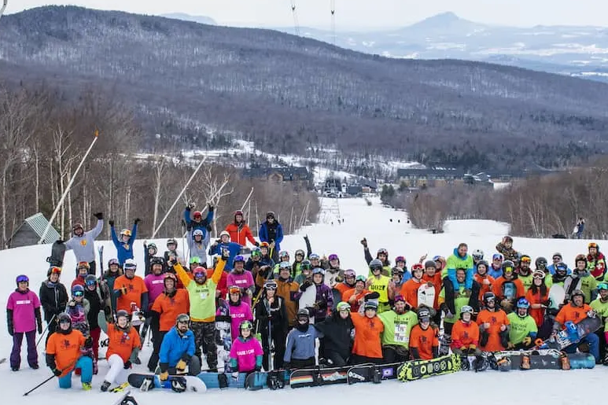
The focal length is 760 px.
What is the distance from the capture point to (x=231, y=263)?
12.8m

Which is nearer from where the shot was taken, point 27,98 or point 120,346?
point 120,346

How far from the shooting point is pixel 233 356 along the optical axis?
1020 cm

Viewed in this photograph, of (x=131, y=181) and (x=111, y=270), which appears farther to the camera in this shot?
(x=131, y=181)

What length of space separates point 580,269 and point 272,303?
203 inches

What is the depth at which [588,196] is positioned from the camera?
65.6 metres

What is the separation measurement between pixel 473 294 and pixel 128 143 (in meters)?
34.8

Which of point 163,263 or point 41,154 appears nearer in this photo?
point 163,263

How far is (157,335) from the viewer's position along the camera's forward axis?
36.1ft

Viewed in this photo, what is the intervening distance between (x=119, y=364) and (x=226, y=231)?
4.73m

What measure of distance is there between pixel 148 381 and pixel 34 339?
2.20 m

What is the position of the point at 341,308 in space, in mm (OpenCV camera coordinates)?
(527, 1482, 10506)

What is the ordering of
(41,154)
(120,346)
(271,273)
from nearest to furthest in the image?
(120,346)
(271,273)
(41,154)

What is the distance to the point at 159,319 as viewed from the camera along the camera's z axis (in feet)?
36.1

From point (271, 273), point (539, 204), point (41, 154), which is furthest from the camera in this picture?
point (539, 204)

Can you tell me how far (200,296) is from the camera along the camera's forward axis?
10770 mm

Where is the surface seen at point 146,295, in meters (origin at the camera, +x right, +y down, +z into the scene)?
(-2.34, 1.38, 11.31)

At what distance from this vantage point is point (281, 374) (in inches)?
400

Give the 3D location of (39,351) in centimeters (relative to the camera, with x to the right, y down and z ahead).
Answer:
(-419, 237, 1208)

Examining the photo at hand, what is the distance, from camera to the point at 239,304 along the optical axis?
34.8 ft

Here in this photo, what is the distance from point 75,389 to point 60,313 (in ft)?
4.22

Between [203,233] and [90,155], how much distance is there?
1103 inches

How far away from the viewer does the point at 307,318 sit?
1040cm
